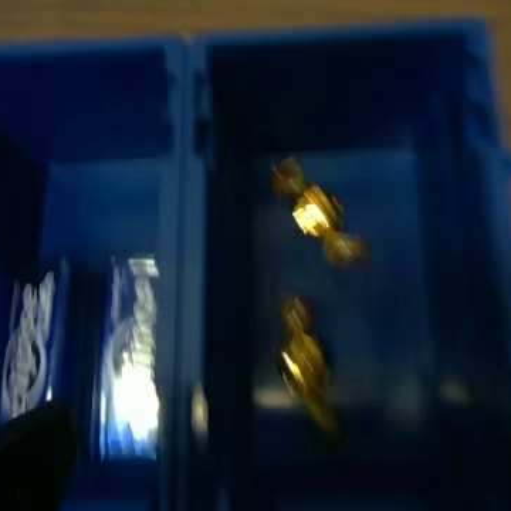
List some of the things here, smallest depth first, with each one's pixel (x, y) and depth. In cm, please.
- blue and white packet: [34, 347], 17.9 cm
- blue and white packet: [128, 398], 18.0 cm
- gold wrapped candy: [301, 364], 19.5 cm
- gold wrapped candy: [320, 215], 20.9 cm

